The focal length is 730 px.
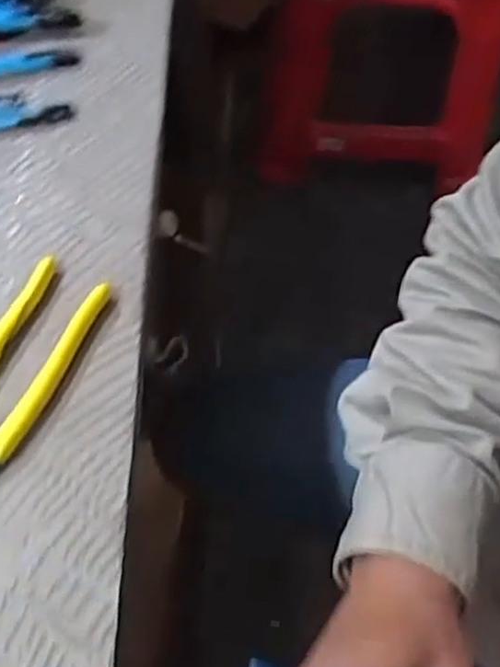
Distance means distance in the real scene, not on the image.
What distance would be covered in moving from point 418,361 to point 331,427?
282mm

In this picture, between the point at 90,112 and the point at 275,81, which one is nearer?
the point at 90,112

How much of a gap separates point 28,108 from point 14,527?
9.93 inches

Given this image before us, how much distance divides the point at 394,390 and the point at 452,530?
68 mm

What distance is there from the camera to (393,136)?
1128 millimetres

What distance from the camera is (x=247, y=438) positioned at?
0.673 metres

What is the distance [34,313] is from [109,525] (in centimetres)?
12.4

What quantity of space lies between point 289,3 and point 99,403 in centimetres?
91.1

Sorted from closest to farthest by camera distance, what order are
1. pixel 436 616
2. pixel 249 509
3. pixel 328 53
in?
pixel 436 616 → pixel 249 509 → pixel 328 53

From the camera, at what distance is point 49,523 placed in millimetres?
369

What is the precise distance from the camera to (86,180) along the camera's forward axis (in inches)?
17.11

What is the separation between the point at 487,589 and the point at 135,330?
24.6cm

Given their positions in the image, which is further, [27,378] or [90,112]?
[90,112]

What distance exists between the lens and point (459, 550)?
332 mm

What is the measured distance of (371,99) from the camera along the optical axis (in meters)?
1.145

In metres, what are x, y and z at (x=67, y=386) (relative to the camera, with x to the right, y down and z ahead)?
(-0.098, 0.028, 0.390)

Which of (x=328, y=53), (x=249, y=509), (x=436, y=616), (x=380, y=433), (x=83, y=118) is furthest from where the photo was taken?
(x=328, y=53)

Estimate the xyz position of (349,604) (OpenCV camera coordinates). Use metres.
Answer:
(0.041, 0.114, 0.324)

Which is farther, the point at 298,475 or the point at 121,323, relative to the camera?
the point at 298,475

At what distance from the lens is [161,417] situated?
67.9 cm

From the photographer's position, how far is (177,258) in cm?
102.2

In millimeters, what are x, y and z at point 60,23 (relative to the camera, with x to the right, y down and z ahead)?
(-126, -205, 459)

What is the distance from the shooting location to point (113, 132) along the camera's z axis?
443 millimetres
